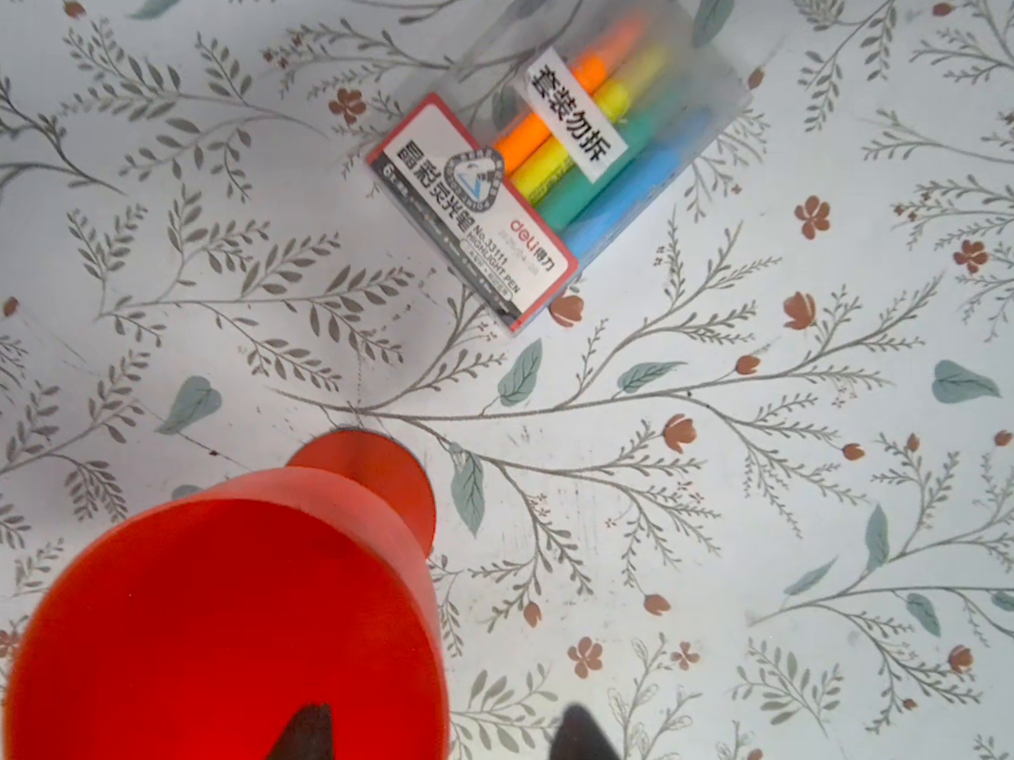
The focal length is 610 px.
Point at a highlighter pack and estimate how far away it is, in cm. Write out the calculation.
Position in the image: (588, 96)
Edge pixels: (435, 242), (678, 4)
Span in pixels = sqrt((678 - 435)^2 + (242 - 4)^2) = 340 px
Physical span ≈ 14.3 cm
Depth = focal length * physical span / span in pixels = 610 * 14.3 / 340 = 25.7 cm
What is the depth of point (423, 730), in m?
0.125
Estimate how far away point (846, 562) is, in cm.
28.2
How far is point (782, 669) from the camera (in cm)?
28.3
